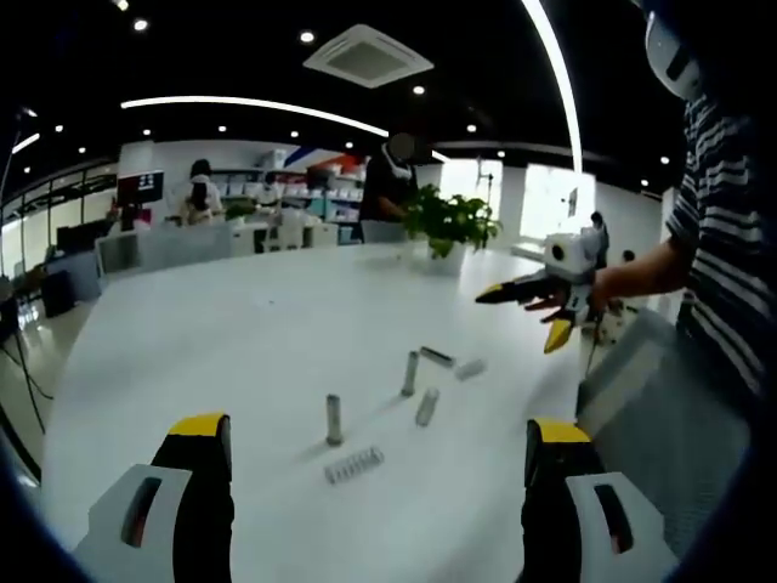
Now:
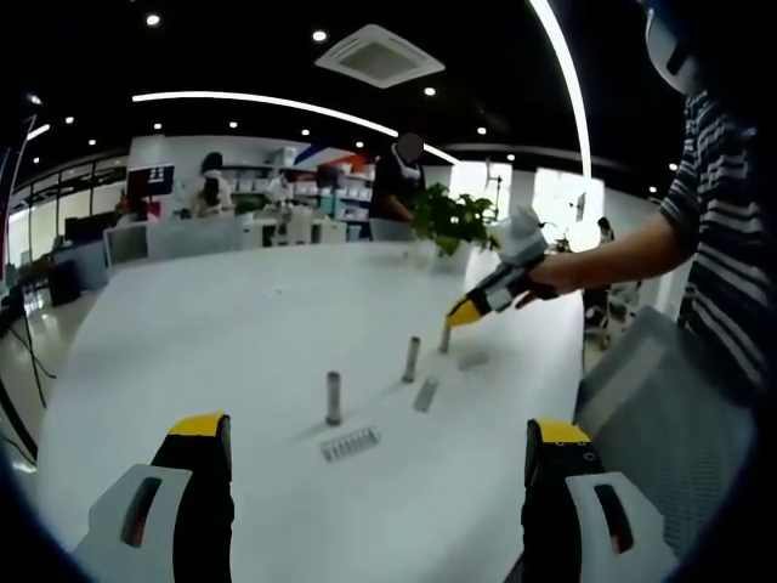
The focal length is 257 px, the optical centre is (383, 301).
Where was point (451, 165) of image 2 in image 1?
[441, 164]
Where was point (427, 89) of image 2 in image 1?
[416, 88]
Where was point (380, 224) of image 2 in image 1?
[372, 225]
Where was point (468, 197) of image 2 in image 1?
[460, 197]
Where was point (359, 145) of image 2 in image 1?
[349, 145]
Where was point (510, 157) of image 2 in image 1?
[500, 154]
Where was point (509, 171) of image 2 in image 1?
[500, 168]
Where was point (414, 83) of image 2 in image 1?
[403, 82]
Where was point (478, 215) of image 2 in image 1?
[472, 216]
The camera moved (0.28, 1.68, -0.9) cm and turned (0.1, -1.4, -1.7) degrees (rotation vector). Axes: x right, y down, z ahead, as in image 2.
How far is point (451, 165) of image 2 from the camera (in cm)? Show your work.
Same point in image 1: (441, 164)
Lens distortion: too large to triangulate
Estimated depth ≈ 502.9 cm
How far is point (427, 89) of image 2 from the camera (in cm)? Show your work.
Same point in image 1: (416, 88)
Lens distortion: too large to triangulate
Estimated depth ≈ 271.0 cm
